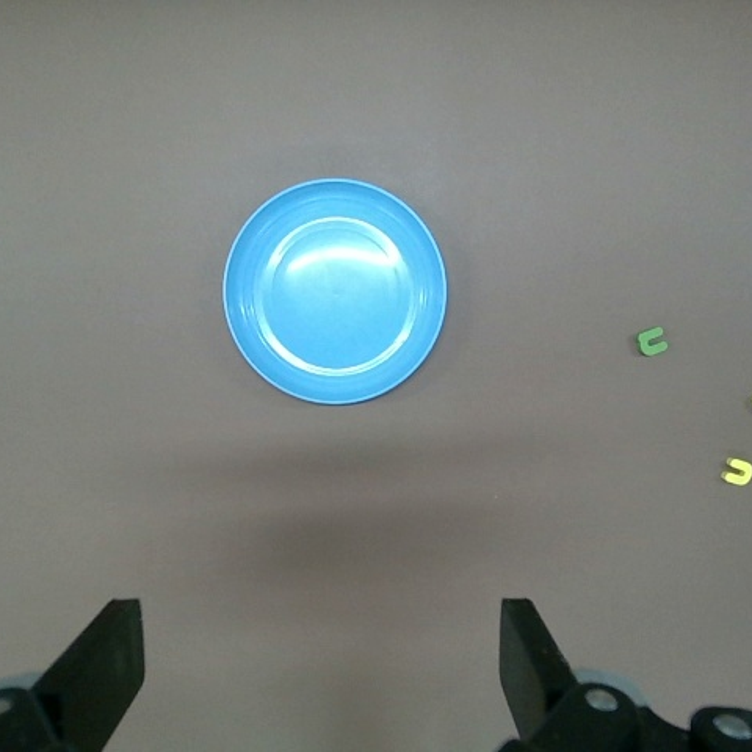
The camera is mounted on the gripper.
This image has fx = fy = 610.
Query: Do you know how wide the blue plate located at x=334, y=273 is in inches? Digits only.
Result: 7.7
